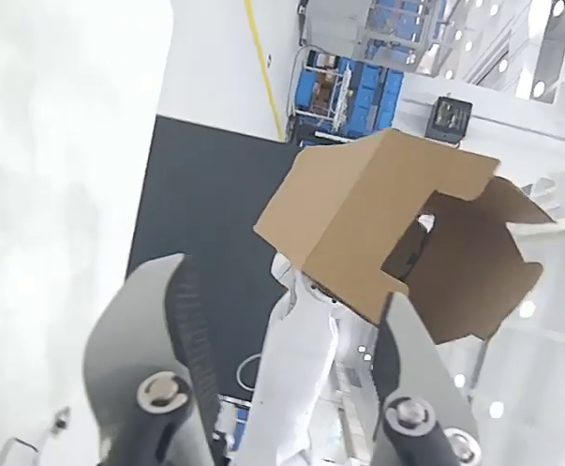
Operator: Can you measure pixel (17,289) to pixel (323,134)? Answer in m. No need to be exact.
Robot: 7.5 metres.
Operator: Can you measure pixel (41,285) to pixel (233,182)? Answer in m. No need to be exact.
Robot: 0.8 metres.
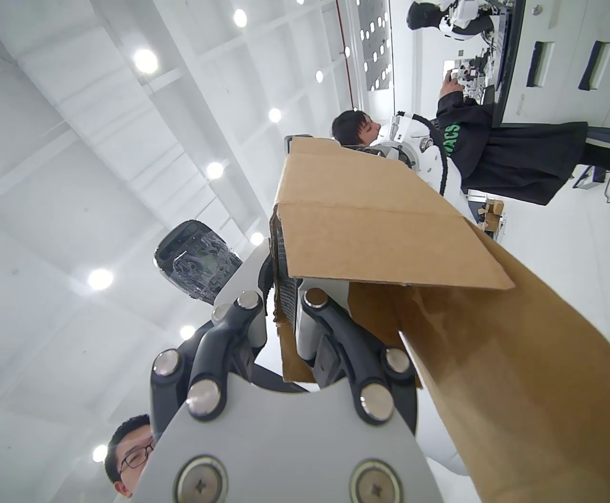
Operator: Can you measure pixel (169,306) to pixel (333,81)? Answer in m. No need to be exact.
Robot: 6.0 metres.
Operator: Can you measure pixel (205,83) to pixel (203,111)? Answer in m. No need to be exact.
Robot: 0.4 metres.
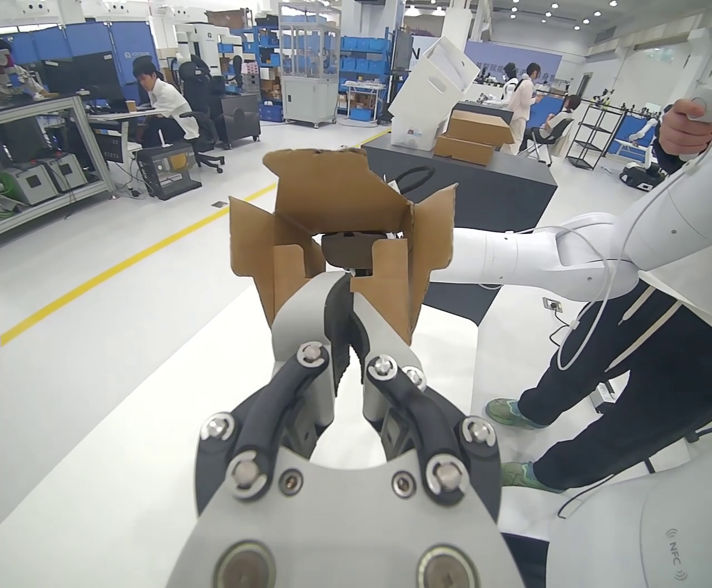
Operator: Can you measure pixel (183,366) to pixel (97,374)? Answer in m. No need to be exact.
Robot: 1.1 metres.
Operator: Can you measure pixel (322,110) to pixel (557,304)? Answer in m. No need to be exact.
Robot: 5.8 metres.
